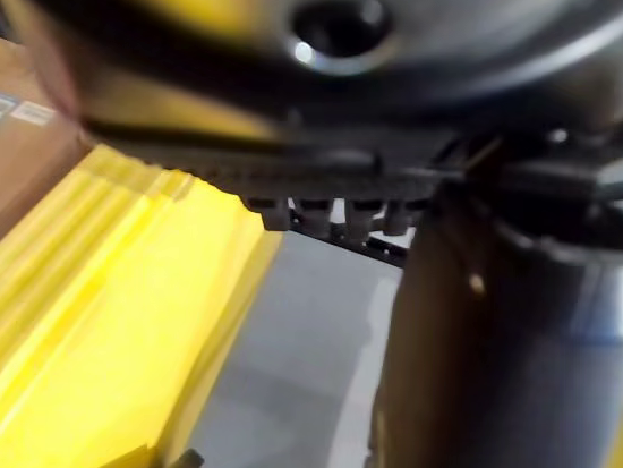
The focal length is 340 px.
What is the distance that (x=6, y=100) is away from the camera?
44.4 cm

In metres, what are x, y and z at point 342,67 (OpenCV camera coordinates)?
(0.004, -0.021, 0.045)

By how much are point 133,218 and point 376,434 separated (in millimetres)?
181

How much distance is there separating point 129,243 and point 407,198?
176 millimetres

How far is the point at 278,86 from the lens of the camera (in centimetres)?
4.7

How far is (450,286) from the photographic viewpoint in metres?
0.05

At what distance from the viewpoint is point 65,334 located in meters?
0.17

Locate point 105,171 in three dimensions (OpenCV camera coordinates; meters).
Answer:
(-0.116, -0.034, 0.206)

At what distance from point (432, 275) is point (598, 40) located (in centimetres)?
3.6

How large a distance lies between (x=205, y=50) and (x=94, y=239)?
17.0cm

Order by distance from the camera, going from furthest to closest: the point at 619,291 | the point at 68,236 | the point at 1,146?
1. the point at 1,146
2. the point at 68,236
3. the point at 619,291

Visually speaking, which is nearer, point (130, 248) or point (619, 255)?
point (619, 255)

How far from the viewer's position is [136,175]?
0.21 m

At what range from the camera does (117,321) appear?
0.676 ft

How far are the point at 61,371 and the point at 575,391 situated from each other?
0.21 meters

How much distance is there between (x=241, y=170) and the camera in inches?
2.44

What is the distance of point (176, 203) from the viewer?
9.29 inches

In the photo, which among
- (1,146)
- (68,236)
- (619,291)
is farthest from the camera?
(1,146)

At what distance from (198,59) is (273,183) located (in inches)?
1.01

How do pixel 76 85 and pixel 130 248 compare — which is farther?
pixel 130 248

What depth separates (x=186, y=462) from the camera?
30.9 centimetres

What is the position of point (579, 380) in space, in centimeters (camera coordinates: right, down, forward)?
(3.2, 1.7, 3.6)

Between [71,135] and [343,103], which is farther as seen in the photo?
[71,135]
